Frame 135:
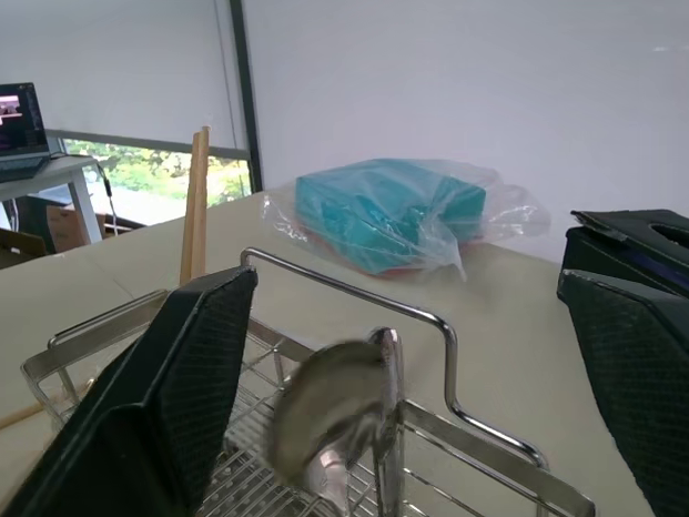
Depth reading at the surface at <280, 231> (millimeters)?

approx. 660 millimetres

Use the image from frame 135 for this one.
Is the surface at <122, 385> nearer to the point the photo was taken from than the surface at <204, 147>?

yes

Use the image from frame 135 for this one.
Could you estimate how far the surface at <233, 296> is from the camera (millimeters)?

approx. 85 millimetres

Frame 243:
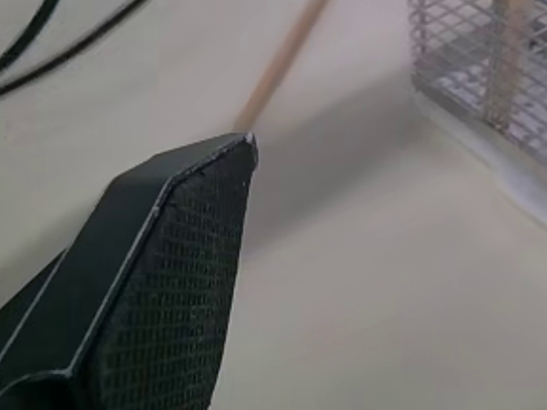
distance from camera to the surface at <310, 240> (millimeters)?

approx. 346 millimetres

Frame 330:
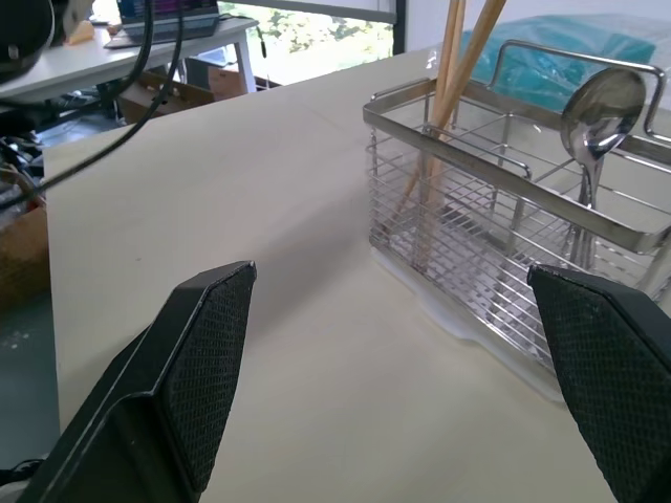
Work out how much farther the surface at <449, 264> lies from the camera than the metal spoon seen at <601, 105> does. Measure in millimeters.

approx. 89 millimetres

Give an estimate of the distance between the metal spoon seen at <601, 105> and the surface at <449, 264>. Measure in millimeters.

approx. 138 millimetres

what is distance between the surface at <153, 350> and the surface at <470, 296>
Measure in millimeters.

approx. 273 millimetres

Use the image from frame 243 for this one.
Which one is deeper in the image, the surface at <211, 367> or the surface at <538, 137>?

the surface at <538, 137>

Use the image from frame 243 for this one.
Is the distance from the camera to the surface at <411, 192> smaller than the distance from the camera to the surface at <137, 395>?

no

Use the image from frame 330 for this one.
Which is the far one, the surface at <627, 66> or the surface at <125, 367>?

the surface at <627, 66>

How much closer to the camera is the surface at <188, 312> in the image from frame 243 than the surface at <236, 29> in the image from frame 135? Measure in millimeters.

915 millimetres

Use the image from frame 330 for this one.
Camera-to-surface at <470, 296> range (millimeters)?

approx. 303 millimetres

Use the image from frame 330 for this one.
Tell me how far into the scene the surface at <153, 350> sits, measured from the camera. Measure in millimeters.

approx. 63 millimetres

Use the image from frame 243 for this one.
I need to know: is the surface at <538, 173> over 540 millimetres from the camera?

no

